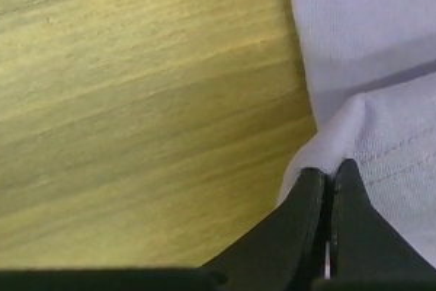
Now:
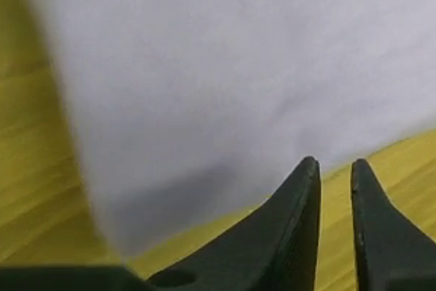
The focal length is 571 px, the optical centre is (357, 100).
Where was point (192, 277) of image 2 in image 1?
on the gripper
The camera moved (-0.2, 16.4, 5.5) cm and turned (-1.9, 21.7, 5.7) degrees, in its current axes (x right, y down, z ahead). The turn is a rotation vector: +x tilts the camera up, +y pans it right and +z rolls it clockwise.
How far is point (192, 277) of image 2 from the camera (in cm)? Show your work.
Match in image 1: it moves with the camera, so can't triangulate
Depth by eye ≈ 7.5 cm
